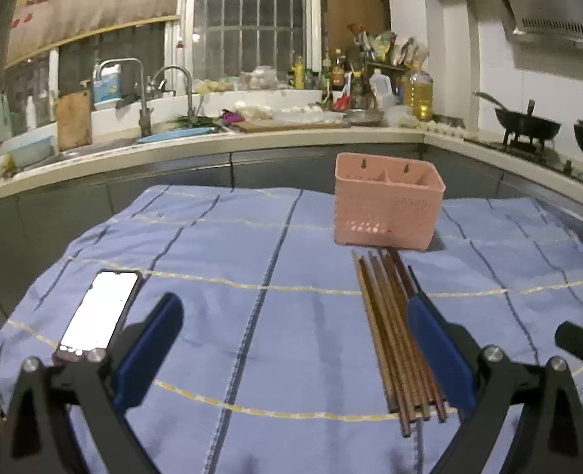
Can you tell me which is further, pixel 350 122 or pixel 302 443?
pixel 350 122

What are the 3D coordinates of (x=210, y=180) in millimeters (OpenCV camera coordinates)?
(-235, -161, 755)

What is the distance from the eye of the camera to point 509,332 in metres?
0.23

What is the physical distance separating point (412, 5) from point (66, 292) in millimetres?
1794

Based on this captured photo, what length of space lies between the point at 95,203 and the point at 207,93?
729 millimetres

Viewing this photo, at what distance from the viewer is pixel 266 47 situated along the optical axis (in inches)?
50.30

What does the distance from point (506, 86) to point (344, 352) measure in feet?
4.78

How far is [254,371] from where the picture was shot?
226mm

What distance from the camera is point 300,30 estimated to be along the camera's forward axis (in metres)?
1.28

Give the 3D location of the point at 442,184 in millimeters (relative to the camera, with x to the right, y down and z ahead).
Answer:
(222, -76, 355)

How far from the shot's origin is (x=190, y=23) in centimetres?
98.7

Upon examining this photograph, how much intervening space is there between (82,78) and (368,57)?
1439mm

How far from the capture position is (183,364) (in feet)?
0.74

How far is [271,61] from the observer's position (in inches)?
52.06

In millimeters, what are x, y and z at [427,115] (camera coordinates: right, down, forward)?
(654, -577, 1112)

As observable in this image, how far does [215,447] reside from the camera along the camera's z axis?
162mm

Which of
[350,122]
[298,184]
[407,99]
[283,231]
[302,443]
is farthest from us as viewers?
[407,99]

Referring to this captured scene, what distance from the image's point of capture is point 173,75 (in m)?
1.05

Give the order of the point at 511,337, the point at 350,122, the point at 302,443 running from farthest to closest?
the point at 350,122, the point at 511,337, the point at 302,443

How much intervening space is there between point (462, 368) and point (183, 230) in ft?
1.43

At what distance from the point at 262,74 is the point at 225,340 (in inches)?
48.96
